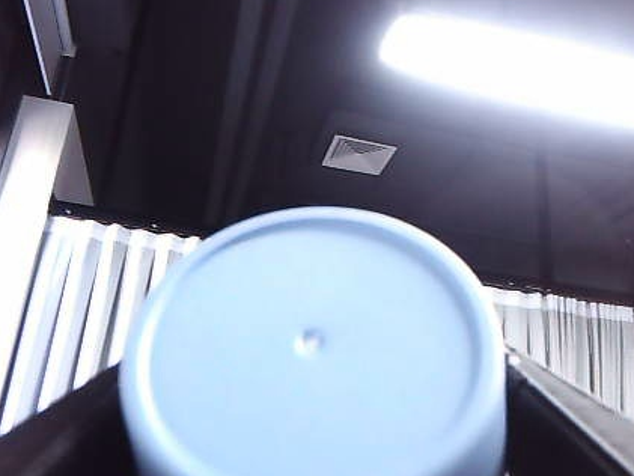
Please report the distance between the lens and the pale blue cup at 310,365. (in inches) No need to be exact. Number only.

4

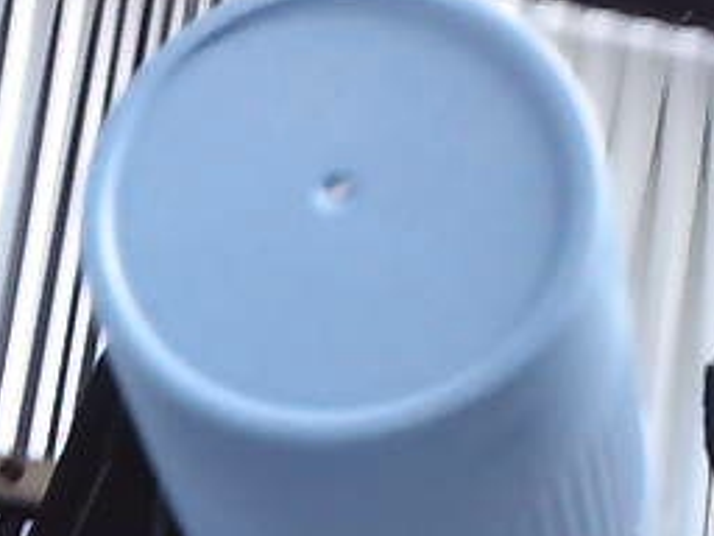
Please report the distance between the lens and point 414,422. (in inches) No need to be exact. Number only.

5

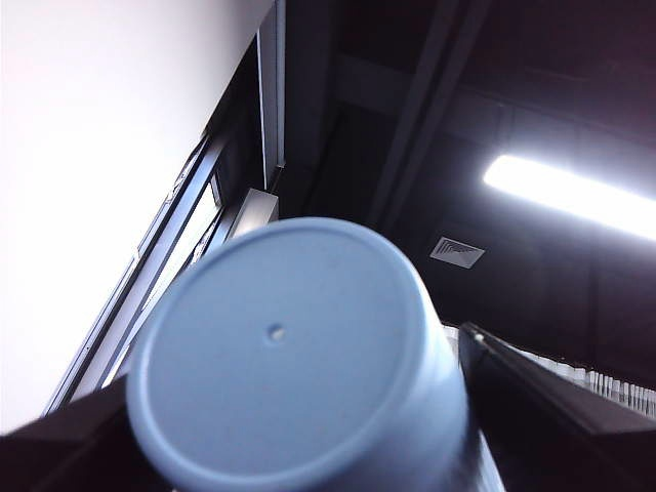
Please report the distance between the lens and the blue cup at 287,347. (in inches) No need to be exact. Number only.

3

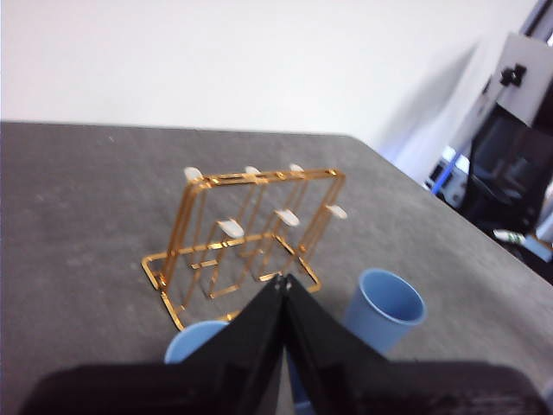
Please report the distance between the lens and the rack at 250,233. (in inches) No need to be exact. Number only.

25

